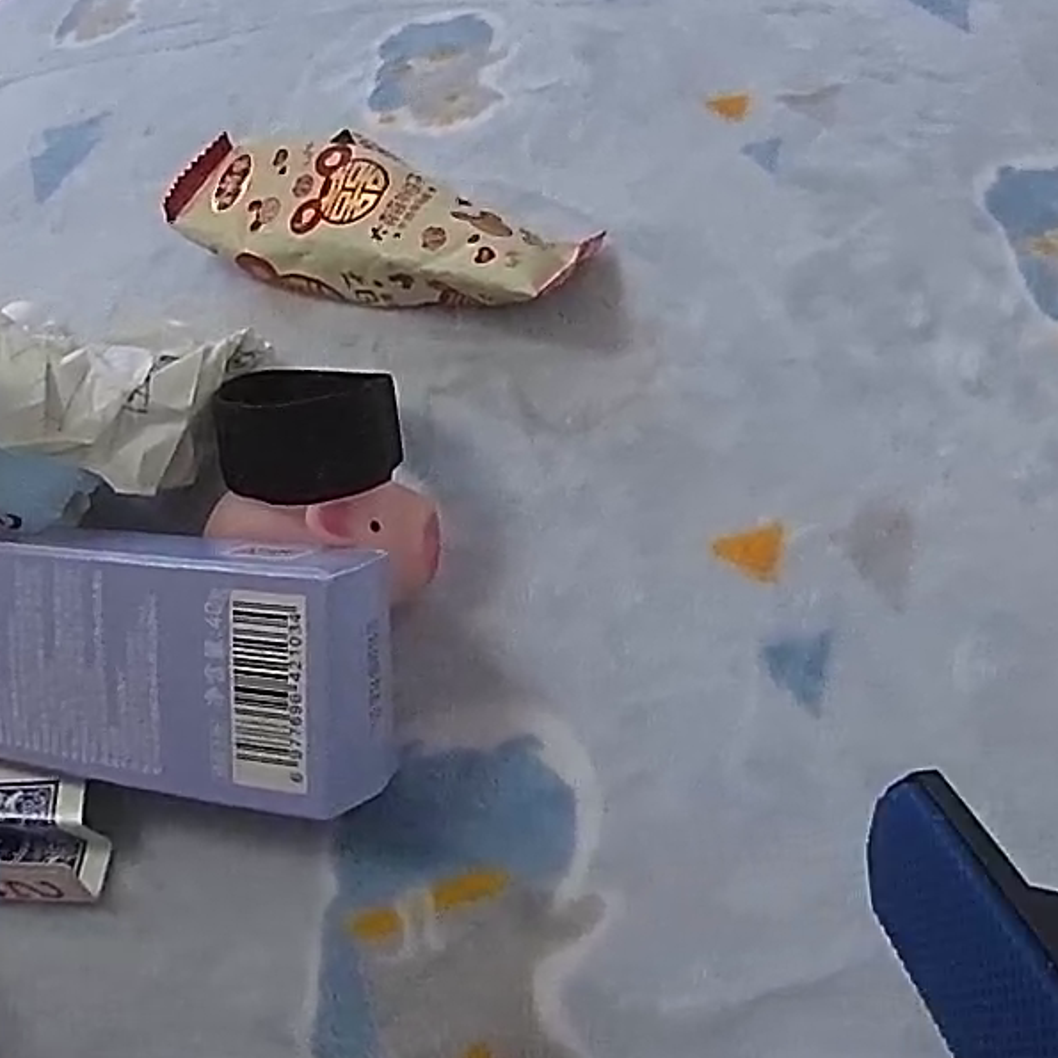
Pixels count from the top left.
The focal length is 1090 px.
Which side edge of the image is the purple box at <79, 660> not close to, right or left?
Right.
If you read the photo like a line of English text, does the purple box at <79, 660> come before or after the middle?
Before.
